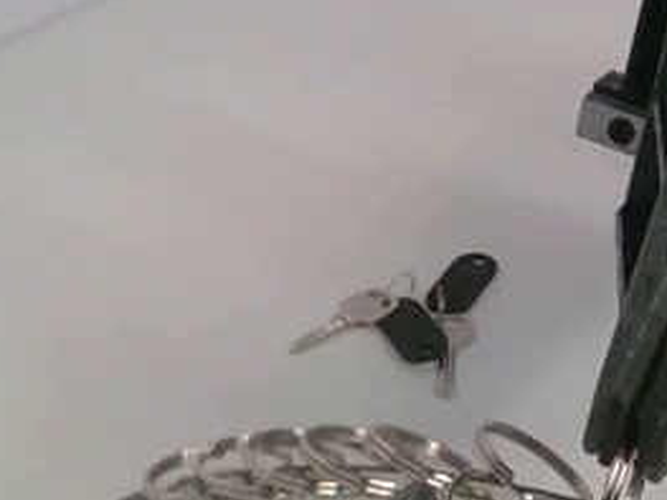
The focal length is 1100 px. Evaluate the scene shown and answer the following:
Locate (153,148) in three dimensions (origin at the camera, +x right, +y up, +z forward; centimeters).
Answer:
(-9.1, 5.2, 63.0)

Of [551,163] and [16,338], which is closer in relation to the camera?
[16,338]

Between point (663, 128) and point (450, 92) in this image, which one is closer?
point (663, 128)

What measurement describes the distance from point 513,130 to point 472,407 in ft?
0.734

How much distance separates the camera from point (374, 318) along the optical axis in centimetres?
49.5

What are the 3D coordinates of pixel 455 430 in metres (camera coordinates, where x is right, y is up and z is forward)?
(0.049, -0.072, 0.438)

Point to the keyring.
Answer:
(275, 475)

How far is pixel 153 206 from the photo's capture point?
1.918 ft

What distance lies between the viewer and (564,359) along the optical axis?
46.5 centimetres

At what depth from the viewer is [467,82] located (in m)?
0.672

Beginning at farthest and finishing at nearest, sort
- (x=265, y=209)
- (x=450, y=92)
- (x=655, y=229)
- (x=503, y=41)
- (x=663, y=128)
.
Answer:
(x=503, y=41) → (x=450, y=92) → (x=265, y=209) → (x=663, y=128) → (x=655, y=229)

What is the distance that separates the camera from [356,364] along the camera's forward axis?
474mm

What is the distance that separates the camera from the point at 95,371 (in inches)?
19.21

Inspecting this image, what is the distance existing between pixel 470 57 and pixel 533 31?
0.185 feet

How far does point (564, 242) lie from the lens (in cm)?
53.4

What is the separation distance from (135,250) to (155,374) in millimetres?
92

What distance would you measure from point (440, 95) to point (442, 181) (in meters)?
0.092

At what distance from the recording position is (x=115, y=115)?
2.163 feet
